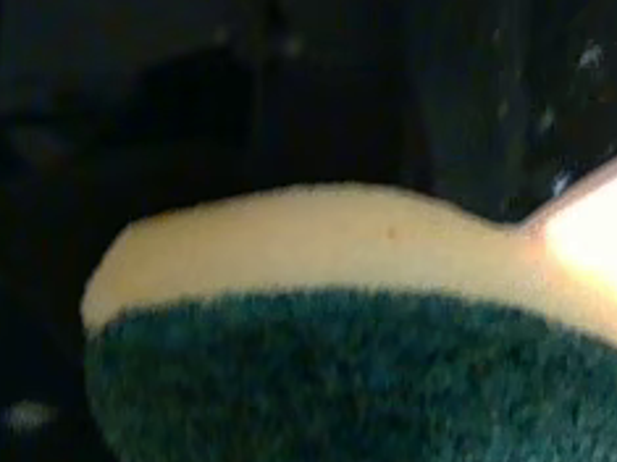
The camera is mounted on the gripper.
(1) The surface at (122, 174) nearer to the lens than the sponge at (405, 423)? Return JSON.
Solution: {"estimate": false}
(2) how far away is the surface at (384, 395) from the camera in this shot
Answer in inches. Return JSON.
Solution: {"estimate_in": 2.9}
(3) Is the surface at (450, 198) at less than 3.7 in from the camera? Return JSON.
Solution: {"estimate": false}
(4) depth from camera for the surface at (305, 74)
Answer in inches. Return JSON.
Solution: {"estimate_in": 4.4}
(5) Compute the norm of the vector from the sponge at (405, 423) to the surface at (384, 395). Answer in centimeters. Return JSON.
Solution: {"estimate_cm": 0.3}
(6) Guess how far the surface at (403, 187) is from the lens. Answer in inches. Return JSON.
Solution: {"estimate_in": 4.7}
